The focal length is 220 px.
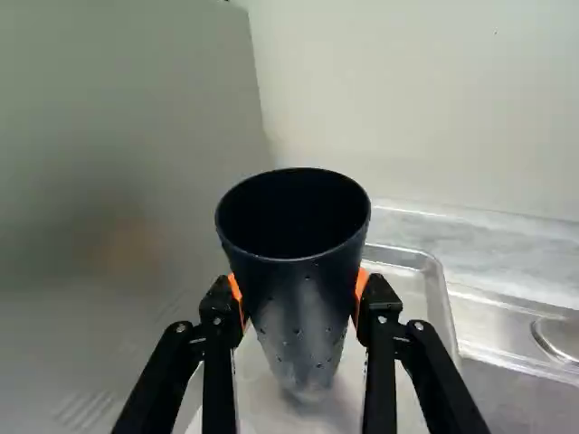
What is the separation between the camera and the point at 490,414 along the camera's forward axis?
0.653 ft

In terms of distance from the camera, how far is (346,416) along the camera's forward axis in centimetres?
19.7

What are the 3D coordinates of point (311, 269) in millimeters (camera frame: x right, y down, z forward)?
(5, 16, 77)

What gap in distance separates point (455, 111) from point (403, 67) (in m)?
0.078

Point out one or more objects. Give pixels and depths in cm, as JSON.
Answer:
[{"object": "dark cup", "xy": [298, 321], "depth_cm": 9.5}, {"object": "metal tray", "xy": [440, 307], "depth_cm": 25.4}]

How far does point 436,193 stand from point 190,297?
1.095 ft

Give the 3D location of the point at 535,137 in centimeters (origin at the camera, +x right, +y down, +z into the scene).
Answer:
(26.2, -9.8, 23.0)

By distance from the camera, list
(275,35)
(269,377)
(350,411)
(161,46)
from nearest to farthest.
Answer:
(161,46)
(350,411)
(269,377)
(275,35)

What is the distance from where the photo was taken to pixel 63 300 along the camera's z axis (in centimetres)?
13.0

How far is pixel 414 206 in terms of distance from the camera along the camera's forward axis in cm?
30.9

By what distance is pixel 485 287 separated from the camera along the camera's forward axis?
0.298 metres

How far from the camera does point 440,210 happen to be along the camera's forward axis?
0.297 meters

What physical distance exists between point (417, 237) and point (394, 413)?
0.277m

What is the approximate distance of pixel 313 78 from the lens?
28.3 centimetres

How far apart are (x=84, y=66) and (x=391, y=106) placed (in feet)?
0.942

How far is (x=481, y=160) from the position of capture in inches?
10.24

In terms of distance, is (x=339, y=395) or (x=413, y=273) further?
(x=413, y=273)

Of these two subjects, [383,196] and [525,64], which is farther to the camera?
[383,196]
